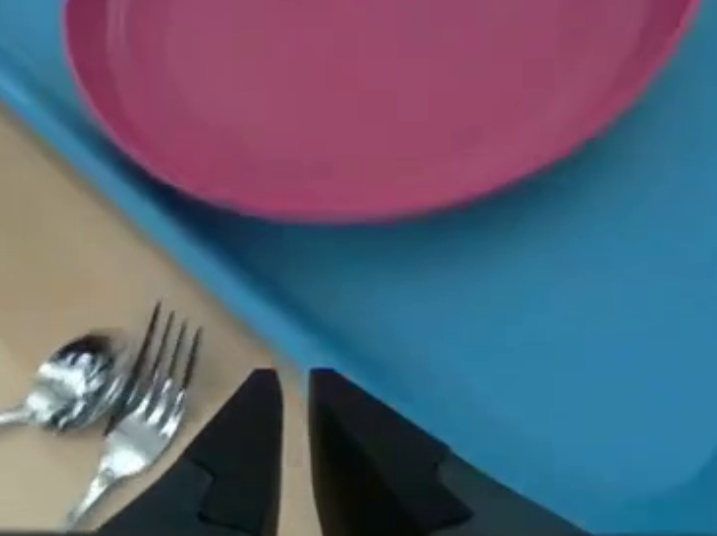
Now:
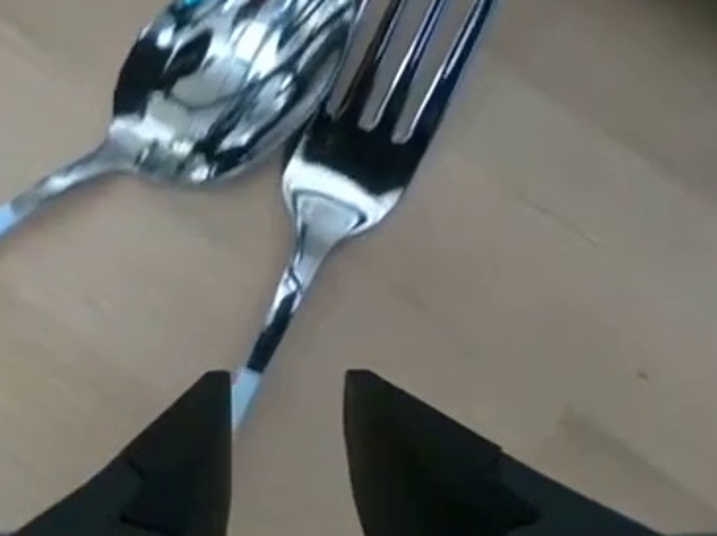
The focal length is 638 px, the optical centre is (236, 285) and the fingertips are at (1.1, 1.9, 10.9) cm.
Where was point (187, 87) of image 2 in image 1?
[56, 387]
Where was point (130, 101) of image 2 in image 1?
[33, 388]
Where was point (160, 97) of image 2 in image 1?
[45, 389]
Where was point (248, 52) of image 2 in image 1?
[79, 380]
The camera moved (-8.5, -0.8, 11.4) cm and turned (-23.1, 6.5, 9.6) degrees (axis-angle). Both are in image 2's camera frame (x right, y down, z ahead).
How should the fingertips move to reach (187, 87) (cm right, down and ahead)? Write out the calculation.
In image 1: (56, 387)
Lens distortion: small
With the camera's turn undone = (56, 387) rotated by (23.1, -6.5, -9.6) degrees = (-29, 163)
Parallax in x = -29 - 187 = -216 px
Pixels from centre = -29 - 236 = -265 px
Depth = (focal length · move right - pixels from centre · move ahead) / parallax = (638 · (-8.5) - (-265) · 11.4) / (-216) = (-5423 - (-3021)) / (-216) = -2402 / (-216) = 11.1 cm
Right of the camera = (x - centre x) · depth / focal length = (187 - 236) · 11.1 / 638 = -0.9 cm
Down from the camera = (y - centre y) · depth / focal length = (87 - 285) · 11.1 / 638 = -3.4 cm
Offset = (right, down, depth) - fingertips = (-0.9, -3.4, 11.1) - (1.1, 1.9, 10.9) = (-2.0, -5.3, 0.2) cm
Is that point where the fingertips would close? no
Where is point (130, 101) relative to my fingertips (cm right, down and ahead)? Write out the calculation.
In image 1: (33, 388)
Lens distortion: small
With the camera's turn undone = (33, 388) rotated by (23.1, -6.5, -9.6) degrees = (-53, 168)
Parallax in x = -53 - 130 = -183 px
Pixels from centre = -53 - 236 = -289 px
Depth = (focal length · move right - pixels from centre · move ahead) / parallax = (638 · (-8.5) - (-289) · 11.4) / (-183) = (-5423 - (-3294.6)) / (-183) = -2128.4 / (-183) = 11.6 cm
Right of the camera = (x - centre x) · depth / focal length = (130 - 236) · 11.6 / 638 = -1.9 cm
Down from the camera = (y - centre y) · depth / focal length = (101 - 285) · 11.6 / 638 = -3.3 cm
Offset = (right, down, depth) - fingertips = (-1.9, -3.3, 11.6) - (1.1, 1.9, 10.9) = (-3.0, -5.2, 0.7) cm
Is that point where the fingertips would close? no
